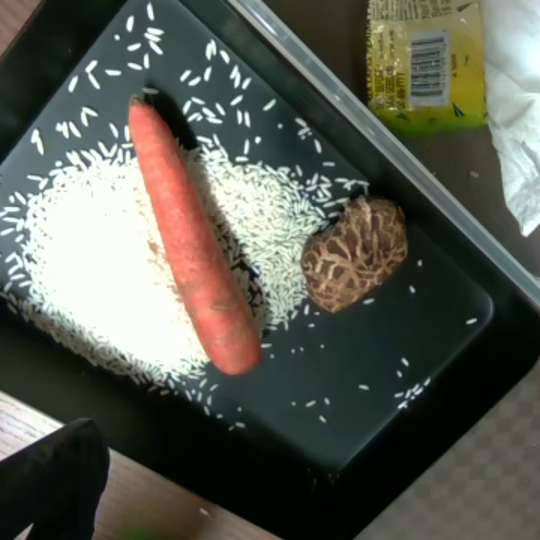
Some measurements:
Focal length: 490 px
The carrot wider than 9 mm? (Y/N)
Y
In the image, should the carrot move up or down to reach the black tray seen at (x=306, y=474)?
Down
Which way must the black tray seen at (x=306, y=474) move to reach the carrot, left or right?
Left
